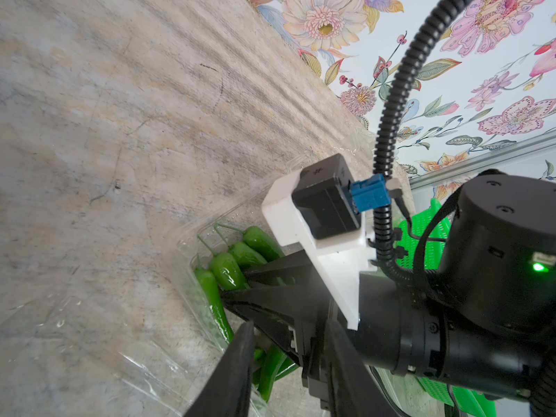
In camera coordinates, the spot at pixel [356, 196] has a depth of 0.112 m.
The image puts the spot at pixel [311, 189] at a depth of 0.106 m.
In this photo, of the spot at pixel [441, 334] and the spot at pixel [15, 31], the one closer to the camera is the spot at pixel [441, 334].
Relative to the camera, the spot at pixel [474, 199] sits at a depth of 0.102 m.
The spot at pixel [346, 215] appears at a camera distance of 0.108 m.
